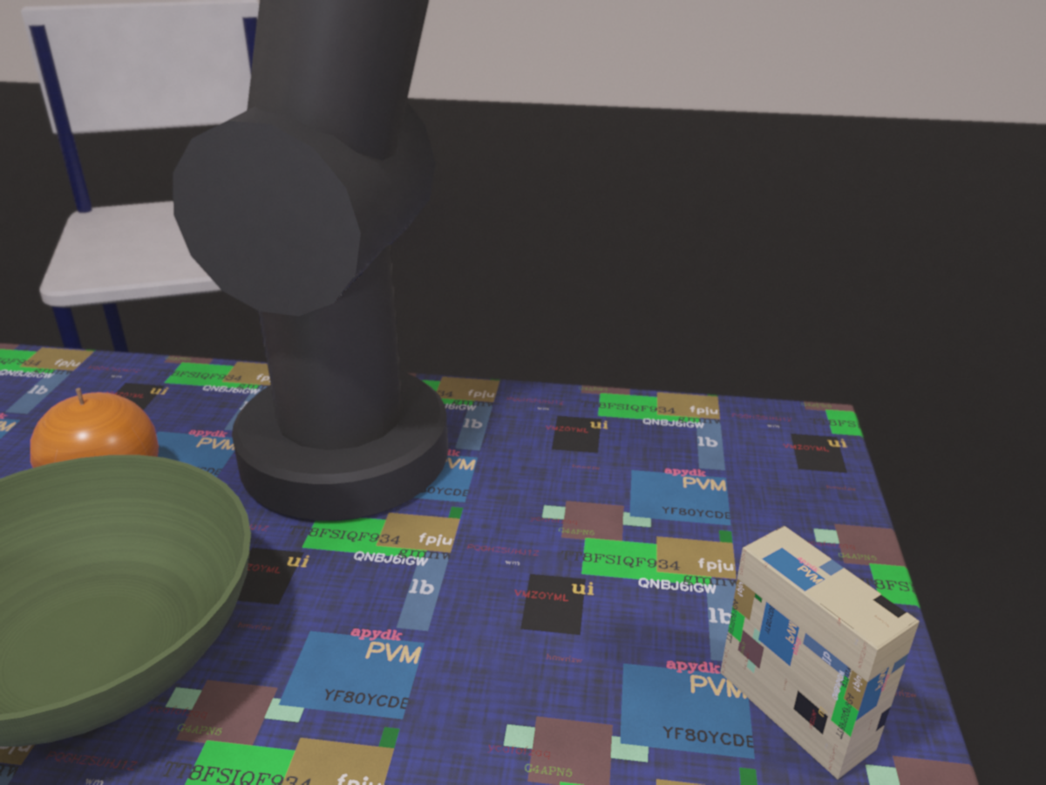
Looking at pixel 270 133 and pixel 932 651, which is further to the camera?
pixel 932 651

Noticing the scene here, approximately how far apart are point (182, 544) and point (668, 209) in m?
2.866

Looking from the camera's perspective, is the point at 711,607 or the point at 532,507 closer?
the point at 711,607

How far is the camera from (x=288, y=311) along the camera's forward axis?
479 millimetres

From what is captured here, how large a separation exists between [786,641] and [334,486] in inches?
10.40

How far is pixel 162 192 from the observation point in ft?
10.799

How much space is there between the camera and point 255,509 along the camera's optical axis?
553mm

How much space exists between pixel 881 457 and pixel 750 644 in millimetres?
1656

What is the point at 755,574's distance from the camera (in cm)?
40.3

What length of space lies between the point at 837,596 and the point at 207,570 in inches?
12.39

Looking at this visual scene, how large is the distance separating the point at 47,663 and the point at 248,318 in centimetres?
210.3

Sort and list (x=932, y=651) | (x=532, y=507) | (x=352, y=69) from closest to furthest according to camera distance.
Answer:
(x=352, y=69) < (x=932, y=651) < (x=532, y=507)

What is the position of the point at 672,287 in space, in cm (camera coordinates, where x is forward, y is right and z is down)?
(264.6, 43.6, -30.6)

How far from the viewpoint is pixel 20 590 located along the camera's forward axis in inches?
18.82

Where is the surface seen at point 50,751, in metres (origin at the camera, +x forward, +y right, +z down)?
(0.408, -0.212, 0.161)

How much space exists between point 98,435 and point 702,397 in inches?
15.82

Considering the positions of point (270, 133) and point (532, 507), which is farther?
point (532, 507)

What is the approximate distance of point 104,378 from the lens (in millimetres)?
682

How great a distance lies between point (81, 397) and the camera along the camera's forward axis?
0.529 m

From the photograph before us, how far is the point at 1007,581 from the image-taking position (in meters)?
1.623

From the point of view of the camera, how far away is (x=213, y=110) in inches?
72.09

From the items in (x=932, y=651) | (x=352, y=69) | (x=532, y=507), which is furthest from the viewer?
(x=532, y=507)

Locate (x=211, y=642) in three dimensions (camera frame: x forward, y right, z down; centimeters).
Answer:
(41.4, -14.2, 11.4)
